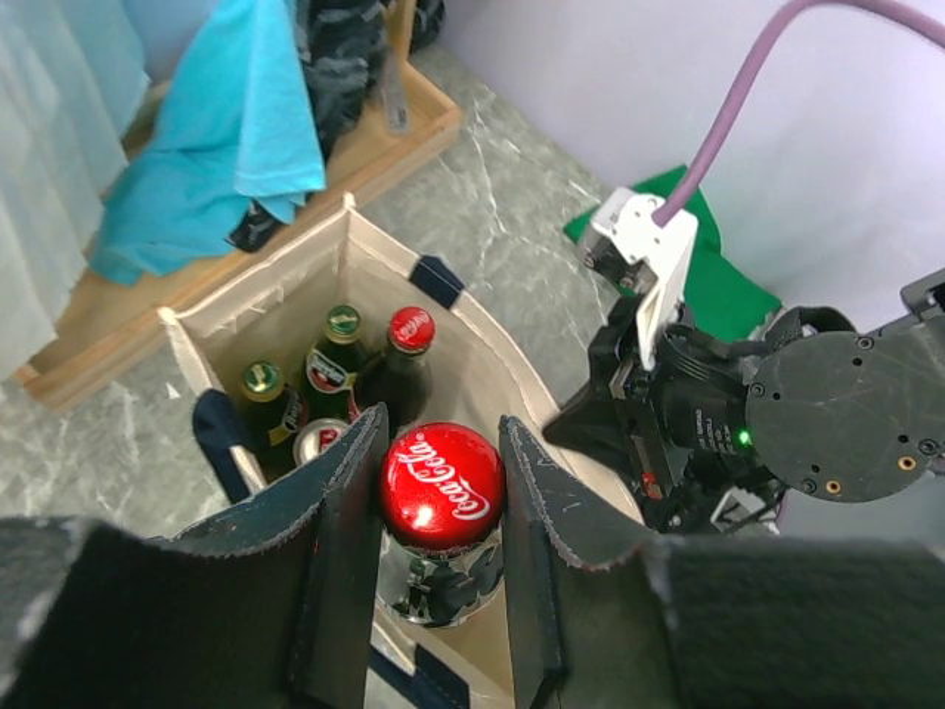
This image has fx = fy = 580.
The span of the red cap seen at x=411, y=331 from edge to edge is 27 mm.
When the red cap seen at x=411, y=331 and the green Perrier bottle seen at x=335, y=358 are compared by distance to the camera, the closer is the red cap.
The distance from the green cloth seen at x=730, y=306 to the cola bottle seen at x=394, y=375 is 561 mm.
